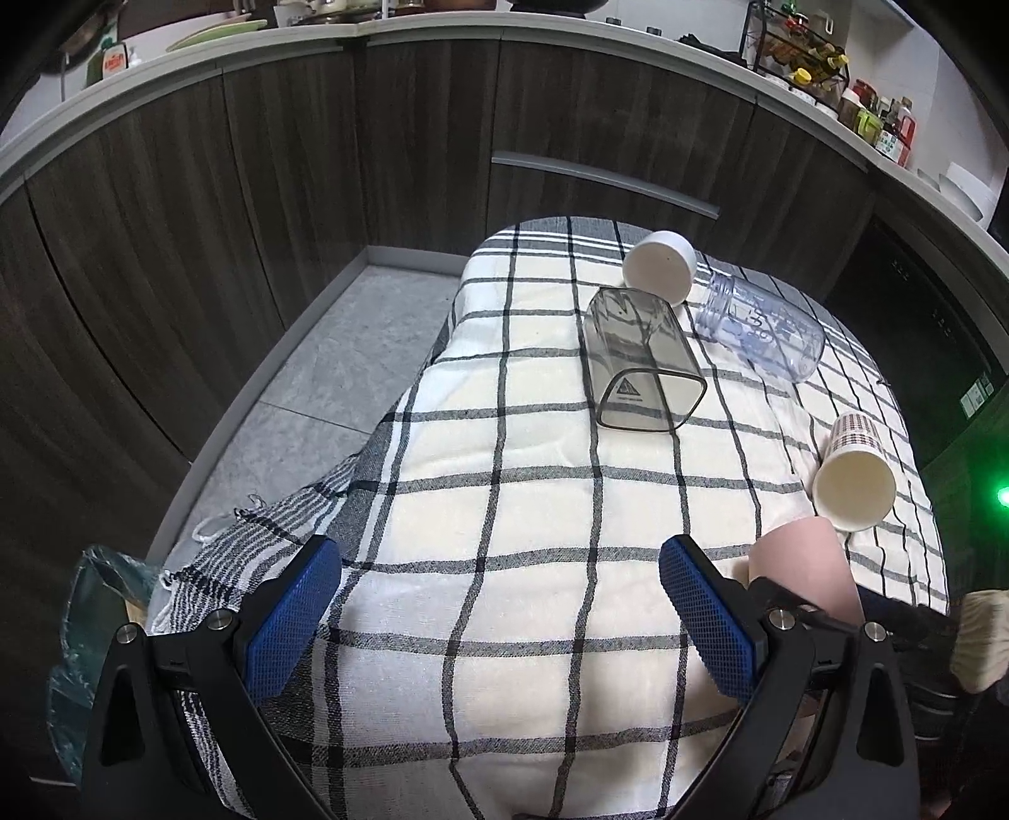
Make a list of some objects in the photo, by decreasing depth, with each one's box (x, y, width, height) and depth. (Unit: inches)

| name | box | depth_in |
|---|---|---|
| white cup | [622, 231, 75, 75] | 12.2 |
| gray transparent cup | [584, 287, 123, 145] | 11.2 |
| clear plastic cup | [697, 271, 128, 112] | 10.6 |
| checkered tablecloth | [153, 219, 793, 601] | 6.7 |

